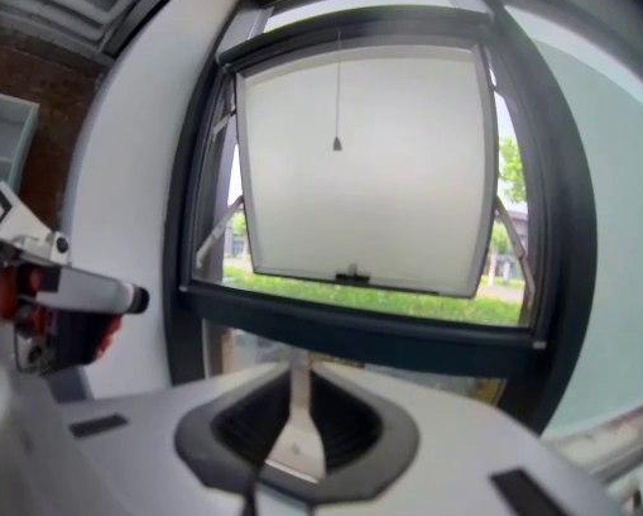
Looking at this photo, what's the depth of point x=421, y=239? The depth of point x=421, y=239 is 55.7 centimeters.
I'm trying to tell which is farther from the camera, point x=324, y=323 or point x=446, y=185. Measured from the camera, the farther of point x=324, y=323 and point x=446, y=185 is point x=446, y=185.
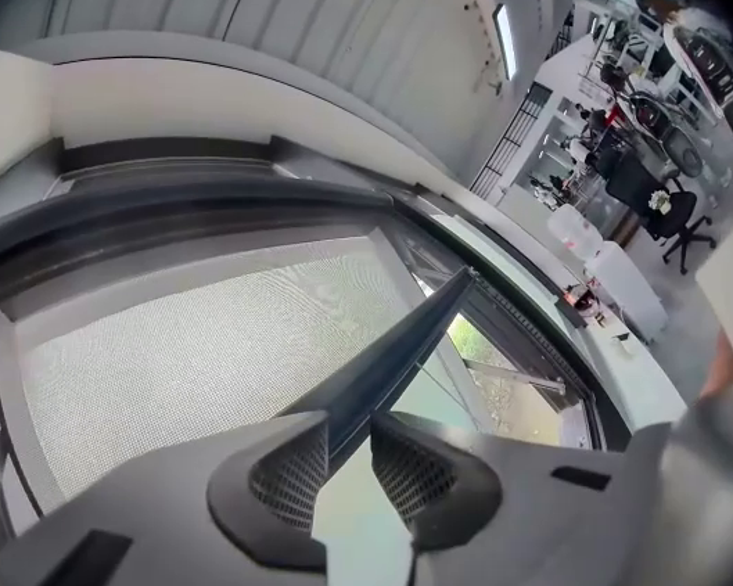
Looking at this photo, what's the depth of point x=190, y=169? The depth of point x=190, y=169 is 57.8 centimeters.
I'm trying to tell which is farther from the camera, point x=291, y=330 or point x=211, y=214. Measured from the camera, the farther of point x=291, y=330 and point x=211, y=214 is point x=291, y=330.
